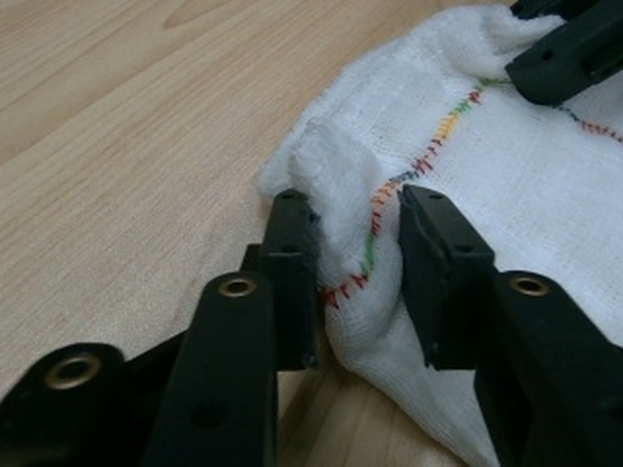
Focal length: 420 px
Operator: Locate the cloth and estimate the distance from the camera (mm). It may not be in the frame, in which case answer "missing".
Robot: (538, 213), 102 millimeters
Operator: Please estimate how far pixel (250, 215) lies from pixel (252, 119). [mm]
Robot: Roughly 33 millimeters.
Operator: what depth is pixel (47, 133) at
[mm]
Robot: Roughly 122 millimeters.
